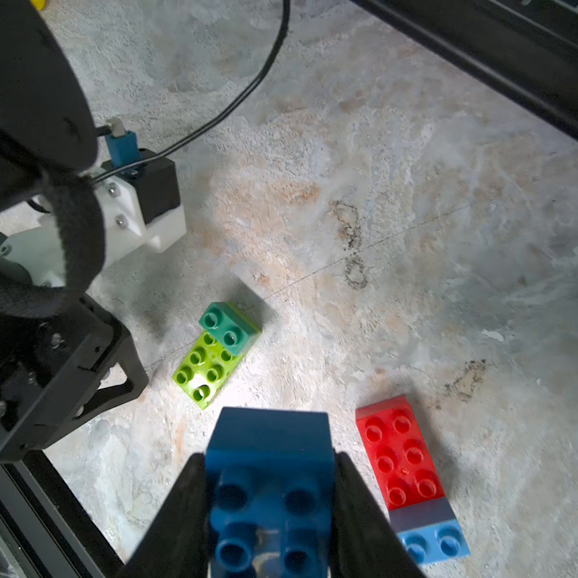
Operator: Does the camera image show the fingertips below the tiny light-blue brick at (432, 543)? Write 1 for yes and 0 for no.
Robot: 0
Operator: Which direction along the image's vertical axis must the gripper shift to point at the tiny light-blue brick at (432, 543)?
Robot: down
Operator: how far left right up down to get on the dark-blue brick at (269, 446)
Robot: right 2 mm and up 14 mm
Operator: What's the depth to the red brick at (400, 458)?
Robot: 181 mm
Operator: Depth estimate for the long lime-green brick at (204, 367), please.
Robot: 217 mm
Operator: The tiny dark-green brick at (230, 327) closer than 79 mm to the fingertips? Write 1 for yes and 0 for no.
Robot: 0
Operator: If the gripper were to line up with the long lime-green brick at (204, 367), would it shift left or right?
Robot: left
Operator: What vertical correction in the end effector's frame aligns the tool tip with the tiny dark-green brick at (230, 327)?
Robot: down 23 mm
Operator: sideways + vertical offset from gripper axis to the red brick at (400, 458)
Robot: right 76 mm and down 73 mm
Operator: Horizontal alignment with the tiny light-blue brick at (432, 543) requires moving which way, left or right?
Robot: right
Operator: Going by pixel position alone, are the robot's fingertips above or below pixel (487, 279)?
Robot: below
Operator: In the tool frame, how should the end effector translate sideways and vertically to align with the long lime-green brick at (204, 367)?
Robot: left 39 mm and down 55 mm
